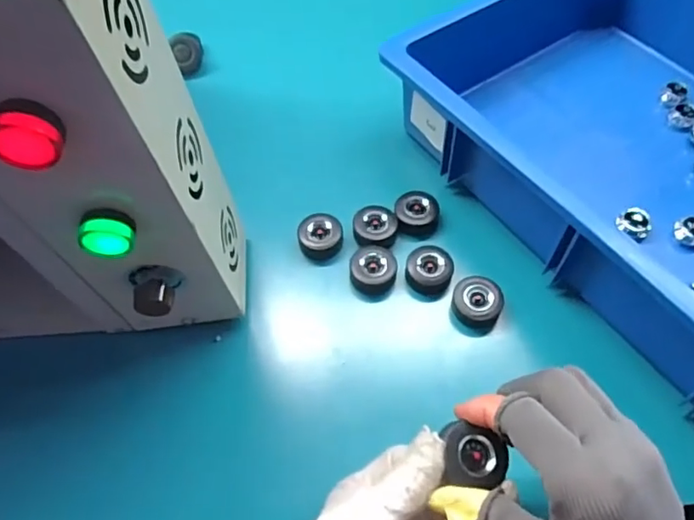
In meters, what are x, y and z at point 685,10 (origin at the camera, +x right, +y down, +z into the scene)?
(0.322, -0.238, 0.527)

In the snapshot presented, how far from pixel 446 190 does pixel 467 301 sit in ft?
0.39

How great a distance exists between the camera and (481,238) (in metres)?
0.48

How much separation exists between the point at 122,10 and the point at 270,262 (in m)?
0.25

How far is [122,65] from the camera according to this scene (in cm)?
23.7

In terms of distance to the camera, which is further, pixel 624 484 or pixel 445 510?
pixel 445 510

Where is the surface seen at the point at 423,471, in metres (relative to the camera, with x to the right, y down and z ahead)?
(0.041, 0.113, 0.292)

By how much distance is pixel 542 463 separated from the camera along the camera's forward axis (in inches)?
10.18

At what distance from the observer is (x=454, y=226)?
1.604ft

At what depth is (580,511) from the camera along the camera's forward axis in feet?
0.79

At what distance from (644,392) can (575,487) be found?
0.19 meters

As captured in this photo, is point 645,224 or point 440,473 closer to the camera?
point 440,473

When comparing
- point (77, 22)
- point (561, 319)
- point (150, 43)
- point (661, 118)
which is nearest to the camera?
point (77, 22)

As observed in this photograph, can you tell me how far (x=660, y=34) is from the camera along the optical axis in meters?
0.55

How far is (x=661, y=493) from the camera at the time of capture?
25.1cm

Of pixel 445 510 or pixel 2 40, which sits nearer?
pixel 2 40

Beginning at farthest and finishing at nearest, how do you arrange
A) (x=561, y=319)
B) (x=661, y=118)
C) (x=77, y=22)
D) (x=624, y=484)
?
(x=661, y=118) → (x=561, y=319) → (x=624, y=484) → (x=77, y=22)

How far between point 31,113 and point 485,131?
0.29 meters

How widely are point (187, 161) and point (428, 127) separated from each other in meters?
0.24

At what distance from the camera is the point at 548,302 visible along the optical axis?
443mm

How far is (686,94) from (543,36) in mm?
147

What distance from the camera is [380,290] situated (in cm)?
43.7

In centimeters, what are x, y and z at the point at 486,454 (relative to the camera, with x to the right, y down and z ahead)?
(7.5, 10.5, 29.9)
